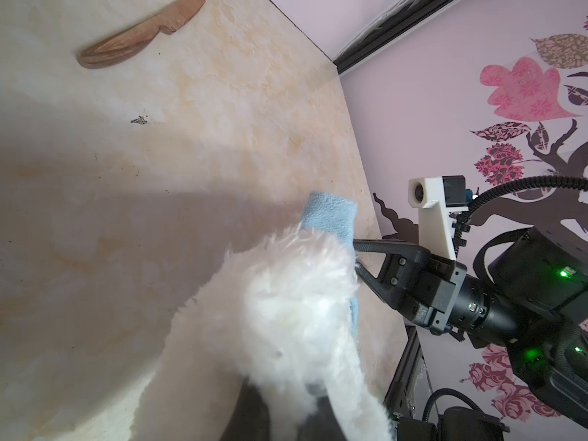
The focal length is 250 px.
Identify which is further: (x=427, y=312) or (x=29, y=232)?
(x=427, y=312)

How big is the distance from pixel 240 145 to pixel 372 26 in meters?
0.619

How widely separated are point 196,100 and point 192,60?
4.6 cm

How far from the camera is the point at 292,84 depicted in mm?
444

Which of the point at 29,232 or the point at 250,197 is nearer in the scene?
the point at 29,232

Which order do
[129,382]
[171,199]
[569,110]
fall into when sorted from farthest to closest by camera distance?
[569,110] > [171,199] > [129,382]

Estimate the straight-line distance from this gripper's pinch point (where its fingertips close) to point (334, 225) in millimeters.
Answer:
113

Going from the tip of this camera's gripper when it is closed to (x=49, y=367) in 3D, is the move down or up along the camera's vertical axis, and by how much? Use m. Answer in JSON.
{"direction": "down", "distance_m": 0.028}

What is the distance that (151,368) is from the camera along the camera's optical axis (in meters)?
0.169

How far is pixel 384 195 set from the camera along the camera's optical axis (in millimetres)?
714

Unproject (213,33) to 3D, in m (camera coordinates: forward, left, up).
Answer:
(0.296, 0.102, 0.221)

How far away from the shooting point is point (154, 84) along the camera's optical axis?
0.214 metres

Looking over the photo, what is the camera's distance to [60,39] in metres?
0.160

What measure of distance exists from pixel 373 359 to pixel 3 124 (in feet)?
1.741

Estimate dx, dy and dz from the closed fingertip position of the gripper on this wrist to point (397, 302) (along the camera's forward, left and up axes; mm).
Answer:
(168, -112, -31)

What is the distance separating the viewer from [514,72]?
551 mm

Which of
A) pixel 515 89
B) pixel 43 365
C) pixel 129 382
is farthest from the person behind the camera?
pixel 515 89

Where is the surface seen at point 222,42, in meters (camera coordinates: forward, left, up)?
(0.307, 0.094, 0.217)

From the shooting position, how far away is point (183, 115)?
0.232 m

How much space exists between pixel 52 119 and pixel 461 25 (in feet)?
2.625

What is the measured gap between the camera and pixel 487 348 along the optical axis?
622 millimetres

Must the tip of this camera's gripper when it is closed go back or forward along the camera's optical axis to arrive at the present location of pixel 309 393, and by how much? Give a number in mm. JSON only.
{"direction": "back", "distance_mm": 28}

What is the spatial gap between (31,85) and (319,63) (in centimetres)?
57.6

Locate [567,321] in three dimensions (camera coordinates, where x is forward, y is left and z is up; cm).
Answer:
(24.3, -24.6, -8.5)

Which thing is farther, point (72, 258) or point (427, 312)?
point (427, 312)

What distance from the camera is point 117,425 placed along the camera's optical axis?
0.148 meters

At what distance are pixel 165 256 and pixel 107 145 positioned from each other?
0.089 meters
